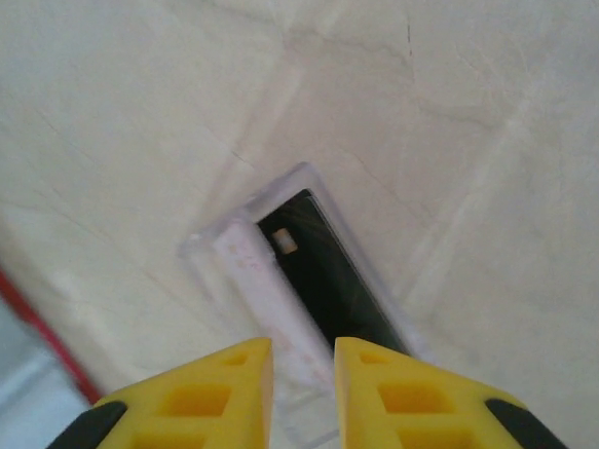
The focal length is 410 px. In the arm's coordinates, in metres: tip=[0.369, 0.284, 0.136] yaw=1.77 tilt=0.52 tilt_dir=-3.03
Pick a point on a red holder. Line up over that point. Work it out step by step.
Red holder: at (25, 308)
Going straight down, the gripper lands at: (294, 302)
Offset right in the image ≈ -0.142 m
Offset up in the image ≈ -0.011 m
Image right, in the arm's axes = (cos(yaw), sin(yaw)) = (cos(1.77), sin(1.77)) = (-0.198, 0.980)
Image up, in the arm's axes = (-sin(yaw), cos(yaw)) = (-0.980, -0.198)
Move = offset right × image right + offset up × image up = -0.142 × (-0.198, 0.980) + (-0.011) × (-0.980, -0.198) = (0.039, -0.137) m
Goal = tip + move = (0.369, 0.284) + (0.039, -0.137) = (0.408, 0.147) m
Distance to move = √(0.039² + (-0.137)²) = 0.142 m
Lined up before moving (within 0.02 m)? 0.142 ≥ 0.02, so no
